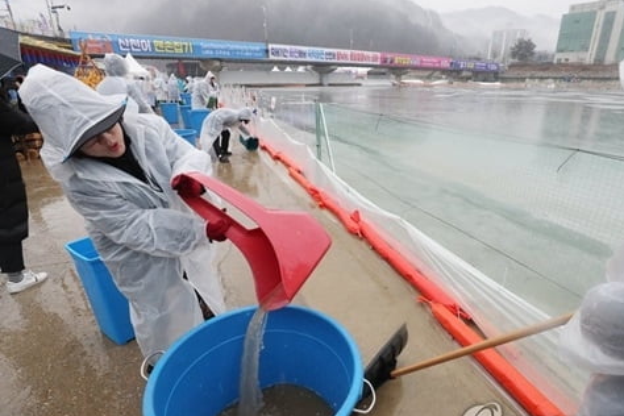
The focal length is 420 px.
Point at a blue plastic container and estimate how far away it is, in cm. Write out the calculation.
Position in the image: (102, 292)
Opposite edges: (77, 240), (125, 342)
Apparent span = √((125 - 77)² + (342 - 240)²) = 113 px
Real span ≈ 54.2 cm
Depth = focal length × real span / apparent span = 420 × 54.2 / 113 = 201.5 cm
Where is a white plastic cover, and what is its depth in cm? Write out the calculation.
Position in the image: (132, 207)
Opposite edges: (40, 65), (195, 323)
Apparent span = √((195 - 40)² + (323 - 65)²) = 301 px
Real span ≈ 115.2 cm
Depth = focal length × real span / apparent span = 420 × 115.2 / 301 = 160.7 cm
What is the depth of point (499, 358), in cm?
194.8
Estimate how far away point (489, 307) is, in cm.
218.1
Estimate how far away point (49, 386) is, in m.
1.897
